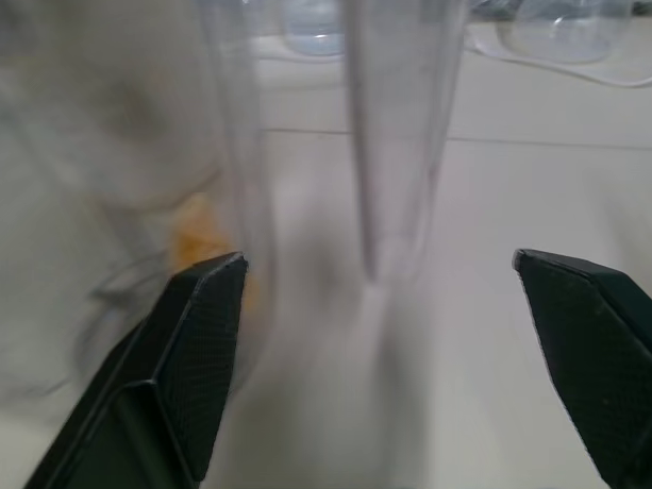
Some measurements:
From where the camera is, is the point at column 380, row 434 the more distant one compared to the point at column 541, row 254? Reply YES or NO.
YES.

distance from camera to the point at column 640, row 441?
Approx. 0.062 metres.

Let me know the depth of the point at column 535, row 76.
Approx. 0.375 metres.

Which is further into the scene, the point at column 293, row 31 or the point at column 400, row 341?
The point at column 293, row 31.

Estimate the distance that separates the point at column 293, row 31 and the point at column 640, row 441.
Approx. 0.445 metres.

